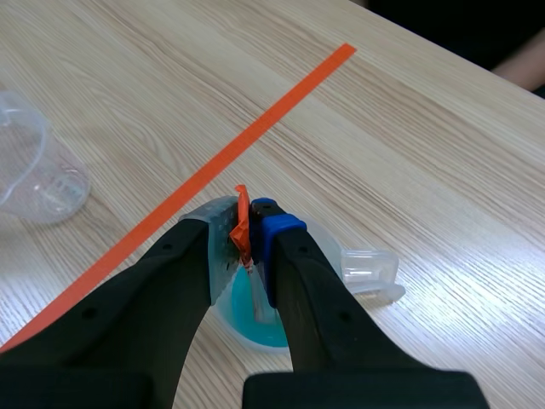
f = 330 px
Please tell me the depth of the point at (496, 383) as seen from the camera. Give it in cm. around 26.1 cm
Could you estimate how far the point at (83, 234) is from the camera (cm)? around 34.6 cm
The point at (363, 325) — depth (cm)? around 6.3 cm
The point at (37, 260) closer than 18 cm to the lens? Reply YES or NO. NO
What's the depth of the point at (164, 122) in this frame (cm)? around 39.4 cm
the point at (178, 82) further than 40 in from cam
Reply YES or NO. NO
